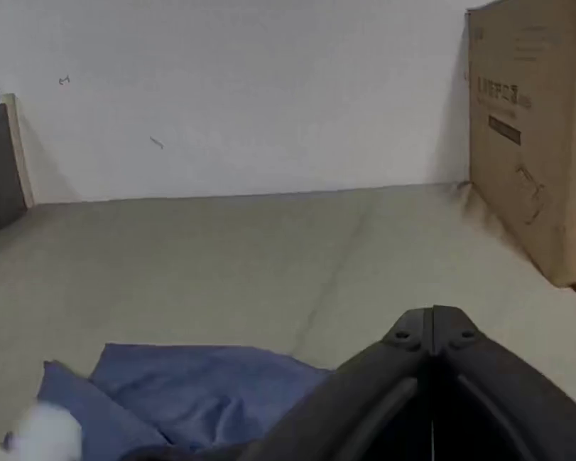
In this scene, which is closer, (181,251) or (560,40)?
(560,40)

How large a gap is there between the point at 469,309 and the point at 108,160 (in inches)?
45.75

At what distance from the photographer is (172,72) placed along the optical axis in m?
1.12

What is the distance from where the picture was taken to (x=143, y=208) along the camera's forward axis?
1.19 m

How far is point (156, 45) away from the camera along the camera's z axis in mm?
1097

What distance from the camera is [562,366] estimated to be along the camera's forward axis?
408 mm

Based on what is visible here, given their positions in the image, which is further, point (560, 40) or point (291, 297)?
point (291, 297)

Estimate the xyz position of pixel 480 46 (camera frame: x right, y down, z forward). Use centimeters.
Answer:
(46.3, -45.5, 84.3)

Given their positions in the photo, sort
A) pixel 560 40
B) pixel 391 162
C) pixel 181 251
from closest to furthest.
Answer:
pixel 560 40
pixel 181 251
pixel 391 162

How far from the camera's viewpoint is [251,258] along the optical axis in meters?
0.83

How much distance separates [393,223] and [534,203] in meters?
0.34

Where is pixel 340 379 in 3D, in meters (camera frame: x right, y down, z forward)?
(0.010, 0.032, 0.085)

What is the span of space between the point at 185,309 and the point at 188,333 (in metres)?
0.07

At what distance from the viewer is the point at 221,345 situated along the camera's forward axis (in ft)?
1.93

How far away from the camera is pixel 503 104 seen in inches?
28.96

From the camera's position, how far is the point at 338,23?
0.99m

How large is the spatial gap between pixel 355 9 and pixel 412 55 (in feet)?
0.67

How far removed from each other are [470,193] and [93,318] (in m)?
0.93

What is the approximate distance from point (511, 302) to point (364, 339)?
235mm

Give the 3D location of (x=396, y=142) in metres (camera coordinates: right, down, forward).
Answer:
(0.305, -0.249, 1.100)

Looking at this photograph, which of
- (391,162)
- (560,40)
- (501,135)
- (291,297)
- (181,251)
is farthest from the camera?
(391,162)

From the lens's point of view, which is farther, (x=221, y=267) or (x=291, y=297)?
(x=221, y=267)

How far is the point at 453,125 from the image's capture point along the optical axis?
1.05m
